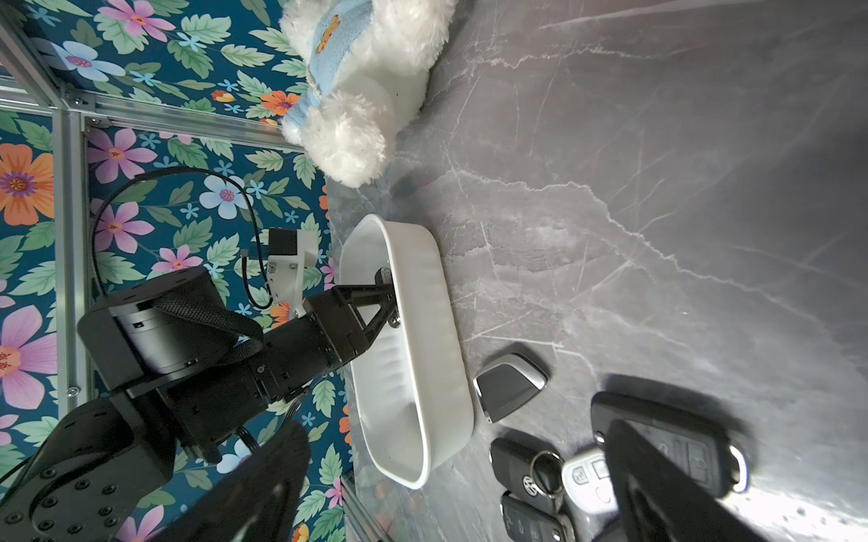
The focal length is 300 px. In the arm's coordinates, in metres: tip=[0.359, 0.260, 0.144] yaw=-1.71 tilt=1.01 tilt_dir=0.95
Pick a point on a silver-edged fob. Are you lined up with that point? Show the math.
Silver-edged fob: pixel (509, 385)
Where the gripper would land if lowered straight down: (639, 353)
Error right in the picture: about -0.085 m
Error up in the picture: about -0.045 m
Picture right, in the arm's axes = (cos(yaw), sin(yaw)) = (cos(-1.71), sin(-1.71)) = (-0.139, -0.990)
Picture up, in the arm's axes = (-sin(yaw), cos(yaw)) = (0.990, -0.139)
Move = error right * picture right + error up * picture up = -0.085 * (-0.139, -0.990) + (-0.045) * (0.990, -0.139) = (-0.033, 0.090) m
New position = tip + move = (0.359, 0.260) + (-0.033, 0.090) = (0.326, 0.350) m
Distance to move = sqrt((-0.033)^2 + 0.090^2) = 0.096 m
Lined up (within 0.02 m)? 0.096 >= 0.02, so no
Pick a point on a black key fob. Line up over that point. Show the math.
Black key fob: pixel (677, 446)
Where the gripper would land if lowered straight down: (639, 353)
Error right in the picture: about 0.023 m
Error up in the picture: about -0.035 m
Picture right, in the arm's axes = (cos(yaw), sin(yaw)) = (cos(-1.71), sin(-1.71)) = (-0.139, -0.990)
Picture up, in the arm's axes = (-sin(yaw), cos(yaw)) = (0.990, -0.139)
Move = error right * picture right + error up * picture up = 0.023 * (-0.139, -0.990) + (-0.035) * (0.990, -0.139) = (-0.038, -0.018) m
New position = tip + move = (0.359, 0.260) + (-0.038, -0.018) = (0.321, 0.242) m
Distance to move = sqrt((-0.038)^2 + (-0.018)^2) = 0.042 m
Already lined up (within 0.02 m)? 0.042 >= 0.02, so no
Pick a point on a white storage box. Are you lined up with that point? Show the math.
White storage box: pixel (436, 329)
Where the gripper would land if lowered straight down: (639, 353)
Error right in the picture: about -0.156 m
Error up in the picture: about -0.017 m (measured parallel to the ground, though from here the point appears above the landing spot)
Picture right, in the arm's axes = (cos(yaw), sin(yaw)) = (cos(-1.71), sin(-1.71)) = (-0.139, -0.990)
Picture up, in the arm's axes = (-sin(yaw), cos(yaw)) = (0.990, -0.139)
Move = error right * picture right + error up * picture up = -0.156 * (-0.139, -0.990) + (-0.017) * (0.990, -0.139) = (0.005, 0.157) m
New position = tip + move = (0.359, 0.260) + (0.005, 0.157) = (0.364, 0.417) m
Distance to move = sqrt(0.005^2 + 0.157^2) = 0.157 m
Lined up (within 0.02 m)? 0.157 >= 0.02, so no
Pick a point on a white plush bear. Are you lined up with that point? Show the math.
White plush bear: pixel (356, 94)
Where the gripper would land if lowered straight down: (639, 353)
Error right in the picture: about -0.154 m
Error up in the picture: about 0.160 m
Picture right, in the arm's axes = (cos(yaw), sin(yaw)) = (cos(-1.71), sin(-1.71)) = (-0.139, -0.990)
Picture up, in the arm's axes = (-sin(yaw), cos(yaw)) = (0.990, -0.139)
Move = error right * picture right + error up * picture up = -0.154 * (-0.139, -0.990) + 0.160 * (0.990, -0.139) = (0.180, 0.130) m
New position = tip + move = (0.359, 0.260) + (0.180, 0.130) = (0.539, 0.390) m
Distance to move = sqrt(0.180^2 + 0.130^2) = 0.222 m
Lined up (within 0.02 m)? 0.222 >= 0.02, so no
